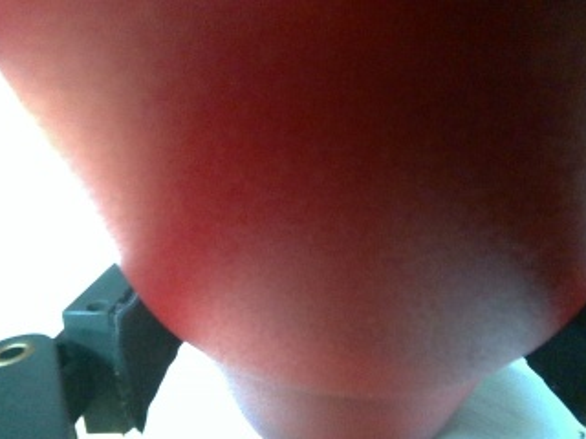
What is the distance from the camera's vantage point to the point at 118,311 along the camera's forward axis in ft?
0.22

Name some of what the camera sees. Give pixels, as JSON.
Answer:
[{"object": "blurred red cup", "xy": [358, 183]}]

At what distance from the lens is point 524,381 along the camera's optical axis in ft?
0.42

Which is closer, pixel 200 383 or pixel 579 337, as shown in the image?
pixel 579 337

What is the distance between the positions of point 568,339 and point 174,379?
119 millimetres

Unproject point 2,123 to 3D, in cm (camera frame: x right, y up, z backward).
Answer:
(-19.9, 6.6, -27.7)

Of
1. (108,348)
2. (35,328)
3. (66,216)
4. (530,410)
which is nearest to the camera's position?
(108,348)

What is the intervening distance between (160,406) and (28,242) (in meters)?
0.11

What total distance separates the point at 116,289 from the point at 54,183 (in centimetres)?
18.5

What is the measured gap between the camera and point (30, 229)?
7.80 inches

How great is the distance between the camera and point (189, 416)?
0.13 m

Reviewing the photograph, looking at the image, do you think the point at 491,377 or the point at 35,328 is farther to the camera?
the point at 35,328

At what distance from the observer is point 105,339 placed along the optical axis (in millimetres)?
66

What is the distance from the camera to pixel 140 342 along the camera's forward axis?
0.07m

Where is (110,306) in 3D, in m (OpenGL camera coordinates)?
(-0.030, -0.014, -0.066)

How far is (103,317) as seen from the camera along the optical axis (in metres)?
0.06

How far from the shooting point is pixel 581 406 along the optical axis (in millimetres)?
70
